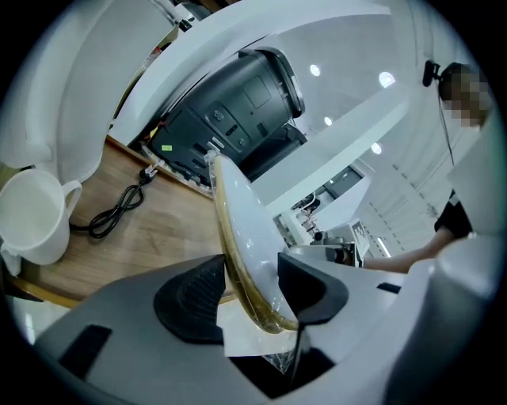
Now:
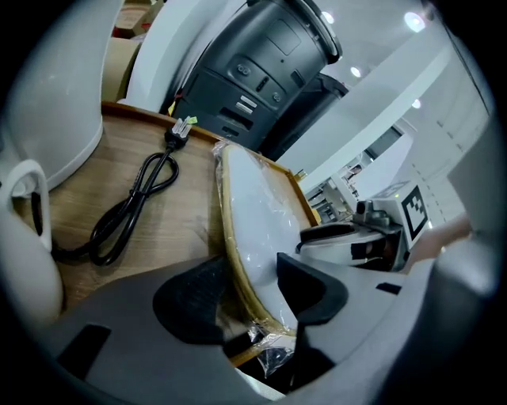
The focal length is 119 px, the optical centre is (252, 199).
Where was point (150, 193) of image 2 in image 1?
[126, 209]
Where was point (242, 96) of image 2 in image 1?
[213, 137]
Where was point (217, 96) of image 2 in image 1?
[193, 133]
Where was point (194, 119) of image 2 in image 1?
[169, 147]
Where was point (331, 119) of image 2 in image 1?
[284, 165]
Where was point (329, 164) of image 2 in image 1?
[277, 203]
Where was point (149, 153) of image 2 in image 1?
[128, 182]
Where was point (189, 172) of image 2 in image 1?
[150, 200]
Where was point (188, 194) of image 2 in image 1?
[147, 213]
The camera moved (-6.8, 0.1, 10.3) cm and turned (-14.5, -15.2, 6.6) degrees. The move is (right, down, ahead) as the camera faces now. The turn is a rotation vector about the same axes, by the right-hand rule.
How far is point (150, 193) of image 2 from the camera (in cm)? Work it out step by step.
Match in image 1: (126, 209)
Lens distortion: too large to triangulate
Depth by eye ≈ 9.2 cm
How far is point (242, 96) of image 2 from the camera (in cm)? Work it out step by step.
Match in image 1: (213, 137)
Lens distortion: too large to triangulate
Depth by eye ≈ 47.3 cm
